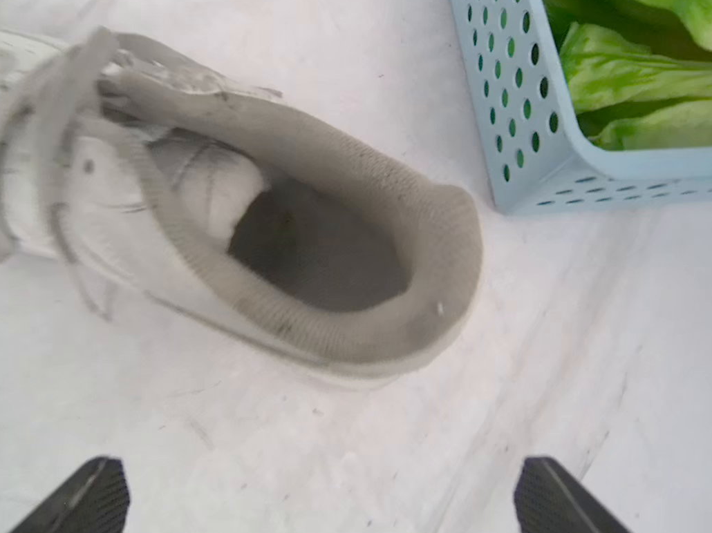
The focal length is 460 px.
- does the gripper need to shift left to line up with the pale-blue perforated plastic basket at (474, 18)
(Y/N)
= N
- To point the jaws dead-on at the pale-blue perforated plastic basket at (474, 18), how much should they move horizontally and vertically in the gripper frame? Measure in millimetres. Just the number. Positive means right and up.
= (80, 66)
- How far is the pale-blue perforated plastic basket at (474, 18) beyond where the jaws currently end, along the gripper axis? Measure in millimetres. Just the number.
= 203
